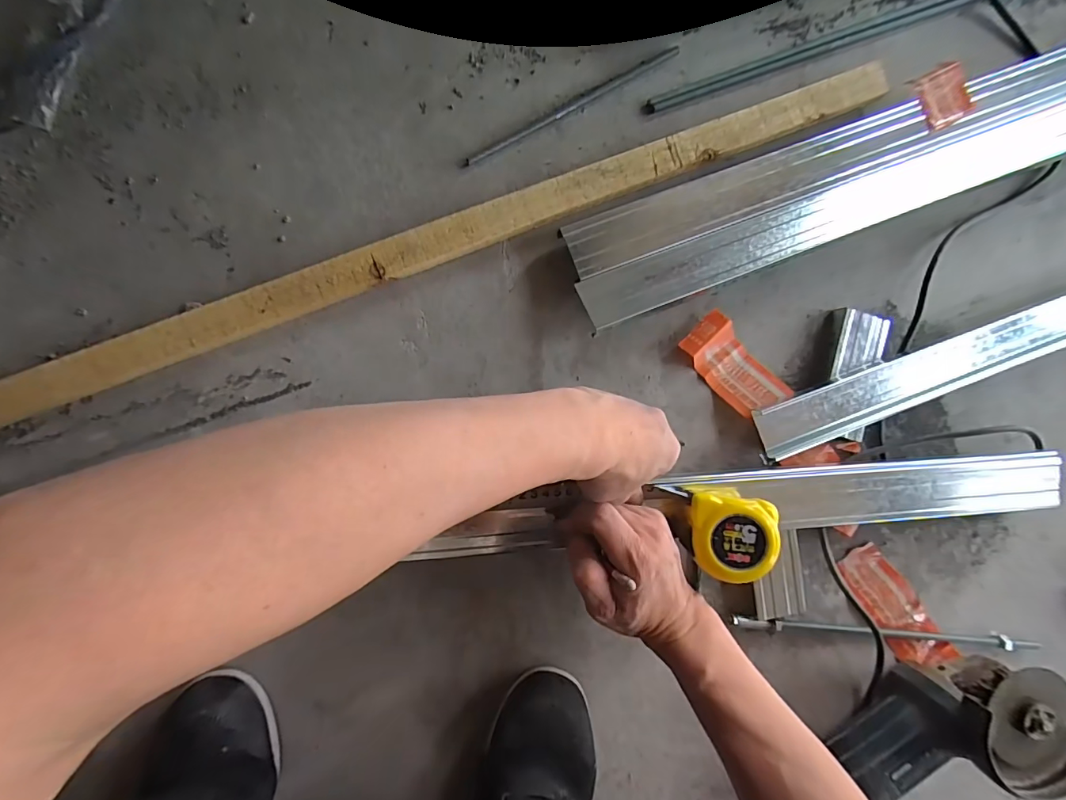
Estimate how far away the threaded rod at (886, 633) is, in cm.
45.3
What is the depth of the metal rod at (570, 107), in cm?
42.0
